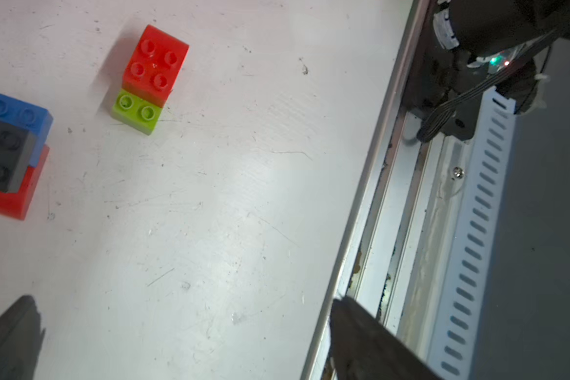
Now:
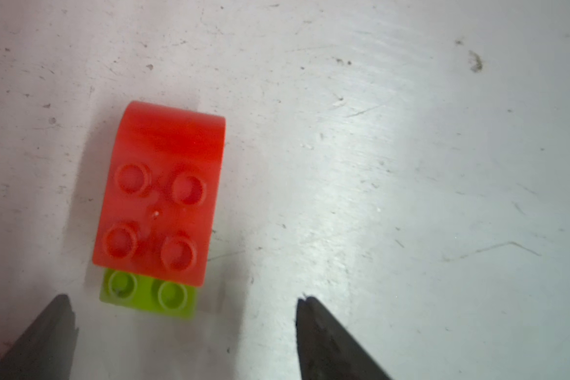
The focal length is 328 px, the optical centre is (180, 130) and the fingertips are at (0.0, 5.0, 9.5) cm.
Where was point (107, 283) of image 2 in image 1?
[118, 101]
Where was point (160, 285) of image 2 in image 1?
[143, 107]
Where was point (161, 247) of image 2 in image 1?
[154, 77]
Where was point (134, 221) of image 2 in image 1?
[143, 68]
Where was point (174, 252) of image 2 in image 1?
[158, 85]
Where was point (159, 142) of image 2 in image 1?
[160, 38]
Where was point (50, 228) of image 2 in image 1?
[84, 81]
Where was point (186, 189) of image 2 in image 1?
[169, 58]
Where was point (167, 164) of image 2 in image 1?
[162, 47]
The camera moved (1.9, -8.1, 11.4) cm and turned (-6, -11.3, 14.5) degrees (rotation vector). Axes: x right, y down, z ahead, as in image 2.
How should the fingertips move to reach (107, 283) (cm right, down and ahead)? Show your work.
Same point in image 1: (118, 101)
Lens distortion: small
Corrected for the turn = (118, 101) rotated by (6, 11.3, -14.5) degrees = (173, 75)
Disparity in y = 75 - 283 = -208 px
Pixels from centre = 75 - 130 = -55 px
Depth = (focal length · move down - pixels from centre · move ahead) / disparity = (328 · (-8.1) - (-55) · 11.4) / (-208) = (-2656.8 - (-627)) / (-208) = -2029.8 / (-208) = 9.8 cm
Right of the camera ≈ -2.2 cm
Down from the camera ≈ 4.3 cm
From the fingertips = (right, down, depth) - fingertips = (-2.2, 4.3, 9.8) - (0.0, 5.0, 9.5) = (-2.2, -0.7, 0.3) cm
If I closed now, would that point be between the fingertips? maybe
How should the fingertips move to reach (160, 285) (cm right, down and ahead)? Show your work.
Same point in image 1: (143, 107)
Lens distortion: small
Corrected for the turn = (143, 107) rotated by (6, 11.3, -14.5) degrees = (198, 74)
Disparity in y = 74 - 285 = -211 px
Pixels from centre = 74 - 130 = -56 px
Depth = (focal length · move down - pixels from centre · move ahead) / disparity = (328 · (-8.1) - (-56) · 11.4) / (-211) = (-2656.8 - (-638.4)) / (-211) = -2018.4 / (-211) = 9.6 cm
Right of the camera ≈ -0.6 cm
Down from the camera ≈ 4.2 cm
From the fingertips = (right, down, depth) - fingertips = (-0.6, 4.2, 9.6) - (0.0, 5.0, 9.5) = (-0.6, -0.8, 0.1) cm
If I closed now, would that point be between the fingertips? yes
